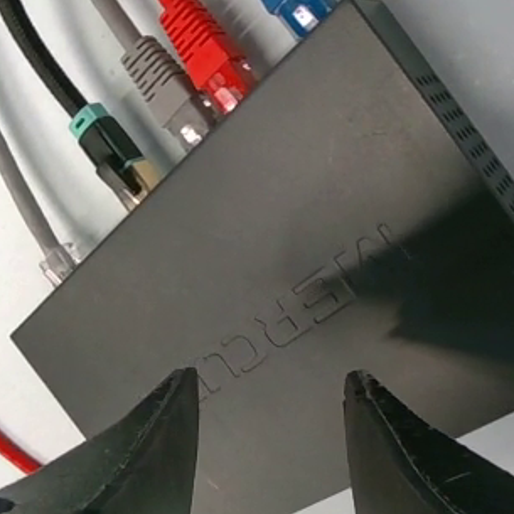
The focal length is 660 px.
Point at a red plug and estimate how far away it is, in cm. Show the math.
Pixel: (221, 71)
Edge pixels: (187, 68), (226, 36)
Span in the image = sqrt((226 - 187)^2 + (68 - 36)^2) = 50 px
Physical span: about 1.3 cm
Depth = focal length * physical span / span in the image = 660 * 1.3 / 50 = 17.2 cm
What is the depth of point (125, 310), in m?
0.20
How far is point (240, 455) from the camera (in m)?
0.20
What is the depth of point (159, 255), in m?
0.19
